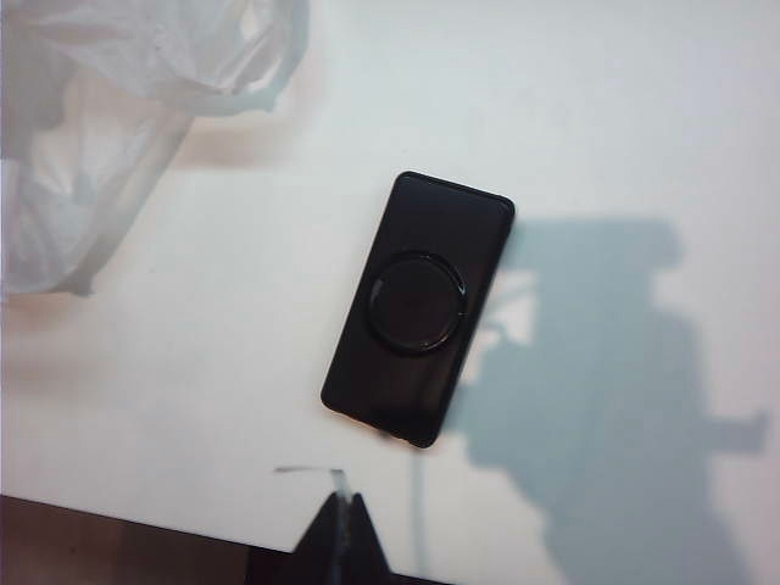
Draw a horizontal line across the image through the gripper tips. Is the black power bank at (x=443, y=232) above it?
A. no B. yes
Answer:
B
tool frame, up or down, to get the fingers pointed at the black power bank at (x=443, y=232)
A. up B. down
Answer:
B
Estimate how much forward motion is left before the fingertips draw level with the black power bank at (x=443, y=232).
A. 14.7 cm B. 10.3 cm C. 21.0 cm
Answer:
C
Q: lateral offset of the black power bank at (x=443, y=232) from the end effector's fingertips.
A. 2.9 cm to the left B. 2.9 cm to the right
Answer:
B
